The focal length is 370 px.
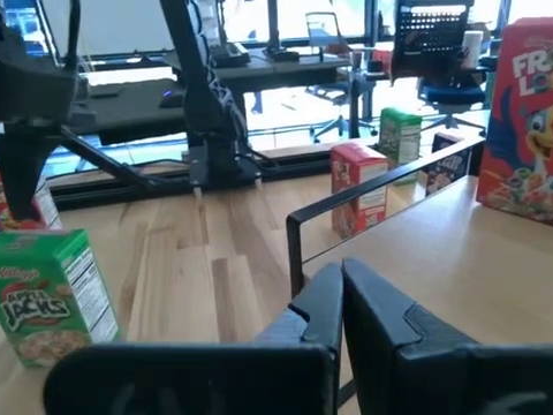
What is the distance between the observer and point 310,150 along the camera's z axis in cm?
79.8

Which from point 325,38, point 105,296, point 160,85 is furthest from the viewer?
point 325,38

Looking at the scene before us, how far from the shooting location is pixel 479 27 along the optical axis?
7.877ft

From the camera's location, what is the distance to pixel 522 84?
8.51 inches

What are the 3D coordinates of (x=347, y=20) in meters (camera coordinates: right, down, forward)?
(0.659, -1.730, 3.405)

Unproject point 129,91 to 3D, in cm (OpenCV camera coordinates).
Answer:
(-45.9, -36.5, 121.6)

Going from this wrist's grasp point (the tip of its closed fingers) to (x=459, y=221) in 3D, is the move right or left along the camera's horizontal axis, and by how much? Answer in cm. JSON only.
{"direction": "right", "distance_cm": 10.6}

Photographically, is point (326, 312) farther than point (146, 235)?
No

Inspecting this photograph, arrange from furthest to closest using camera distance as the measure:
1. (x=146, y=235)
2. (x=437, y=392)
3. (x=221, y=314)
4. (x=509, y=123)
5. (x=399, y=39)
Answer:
(x=399, y=39) → (x=146, y=235) → (x=221, y=314) → (x=509, y=123) → (x=437, y=392)

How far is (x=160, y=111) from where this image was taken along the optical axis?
38.90 inches

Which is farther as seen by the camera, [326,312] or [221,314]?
[221,314]

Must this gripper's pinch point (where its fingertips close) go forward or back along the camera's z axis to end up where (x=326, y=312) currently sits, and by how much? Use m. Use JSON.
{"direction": "back", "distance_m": 0.038}

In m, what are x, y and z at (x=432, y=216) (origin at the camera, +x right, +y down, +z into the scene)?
(0.111, 0.006, 0.258)

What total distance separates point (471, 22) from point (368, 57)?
0.726 meters

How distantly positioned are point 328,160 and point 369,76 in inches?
77.41

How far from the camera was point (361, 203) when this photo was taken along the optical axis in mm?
449

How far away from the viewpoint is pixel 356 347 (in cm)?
8.2

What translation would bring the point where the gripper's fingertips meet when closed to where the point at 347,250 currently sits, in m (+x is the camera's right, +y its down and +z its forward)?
(0.025, 0.008, 0.120)

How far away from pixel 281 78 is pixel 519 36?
0.936 metres

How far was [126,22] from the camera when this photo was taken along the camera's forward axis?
3.160 metres

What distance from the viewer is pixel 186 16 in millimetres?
526

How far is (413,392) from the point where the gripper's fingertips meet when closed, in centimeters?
5.8

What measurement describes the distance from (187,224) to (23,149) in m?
0.280

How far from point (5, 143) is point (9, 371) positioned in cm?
20.3

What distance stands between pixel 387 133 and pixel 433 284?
504 millimetres

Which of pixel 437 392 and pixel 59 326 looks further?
pixel 59 326

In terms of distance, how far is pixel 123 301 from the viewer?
1.414ft
